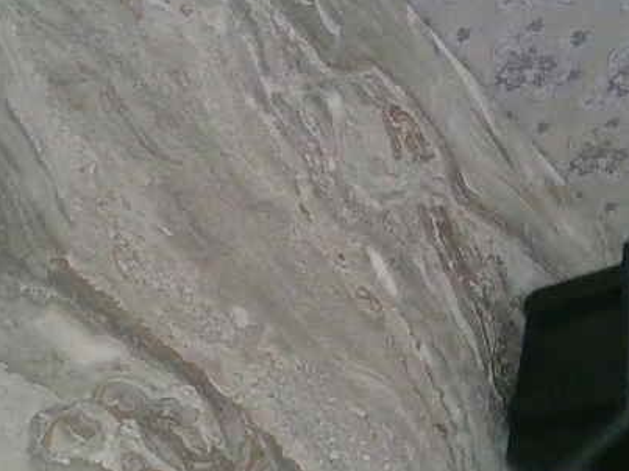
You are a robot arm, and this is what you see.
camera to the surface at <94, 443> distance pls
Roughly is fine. 22 centimetres
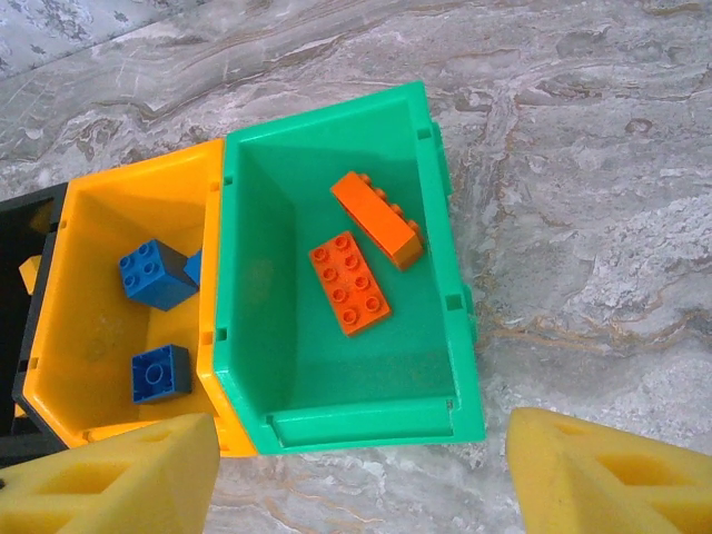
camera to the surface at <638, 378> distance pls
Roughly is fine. 22 centimetres
